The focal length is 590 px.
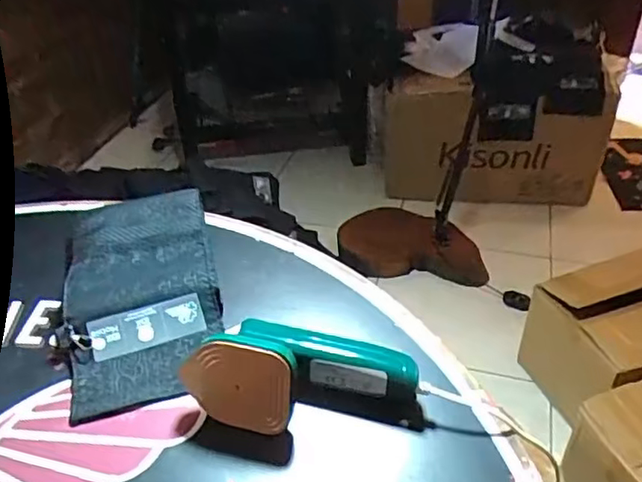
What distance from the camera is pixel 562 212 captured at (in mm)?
1549

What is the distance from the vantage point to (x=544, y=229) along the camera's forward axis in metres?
1.500

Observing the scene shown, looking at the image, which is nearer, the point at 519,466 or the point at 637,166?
the point at 519,466

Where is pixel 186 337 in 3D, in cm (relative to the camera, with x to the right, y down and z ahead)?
(-12.8, 9.2, 56.4)

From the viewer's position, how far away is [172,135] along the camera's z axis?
6.761ft

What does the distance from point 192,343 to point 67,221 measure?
0.914ft

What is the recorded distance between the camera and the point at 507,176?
155.3 centimetres

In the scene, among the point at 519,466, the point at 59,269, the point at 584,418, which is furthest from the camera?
the point at 584,418

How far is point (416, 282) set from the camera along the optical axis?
1395 millimetres

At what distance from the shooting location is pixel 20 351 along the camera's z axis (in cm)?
57.3

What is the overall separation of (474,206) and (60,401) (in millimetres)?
1248

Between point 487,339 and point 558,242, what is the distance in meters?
0.326

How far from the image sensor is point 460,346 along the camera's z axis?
1361mm

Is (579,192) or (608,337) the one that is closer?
(608,337)

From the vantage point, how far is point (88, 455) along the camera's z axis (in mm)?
482

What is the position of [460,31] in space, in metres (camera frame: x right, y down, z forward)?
(0.376, -0.563, 1.595)

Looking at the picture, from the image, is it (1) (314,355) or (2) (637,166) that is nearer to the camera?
(1) (314,355)

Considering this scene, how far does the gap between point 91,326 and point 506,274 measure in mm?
1049

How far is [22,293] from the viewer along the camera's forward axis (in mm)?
661

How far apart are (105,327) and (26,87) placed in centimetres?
165.4

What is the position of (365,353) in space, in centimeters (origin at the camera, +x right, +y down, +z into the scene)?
(3.8, 9.5, 50.2)

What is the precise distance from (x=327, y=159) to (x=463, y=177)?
1.877 ft

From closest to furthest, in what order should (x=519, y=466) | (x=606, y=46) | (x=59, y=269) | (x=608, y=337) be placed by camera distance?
(x=519, y=466), (x=59, y=269), (x=608, y=337), (x=606, y=46)
